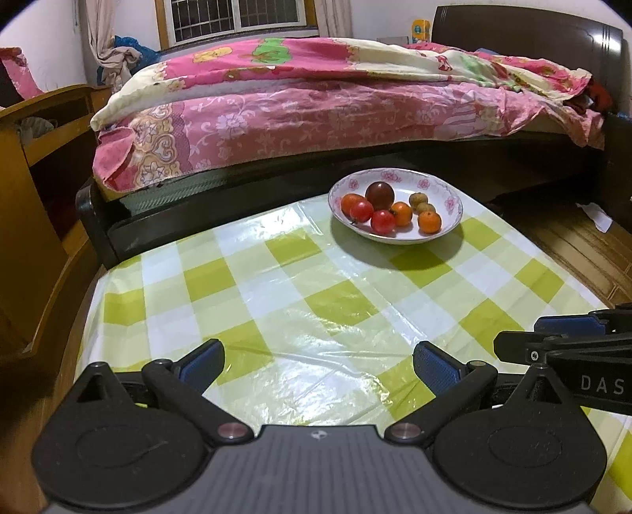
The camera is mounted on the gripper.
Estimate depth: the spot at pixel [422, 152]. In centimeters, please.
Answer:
47.4
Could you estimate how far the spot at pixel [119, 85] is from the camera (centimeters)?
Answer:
160.3
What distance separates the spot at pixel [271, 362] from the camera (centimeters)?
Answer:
24.9
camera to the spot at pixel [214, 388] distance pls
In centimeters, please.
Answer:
22.9
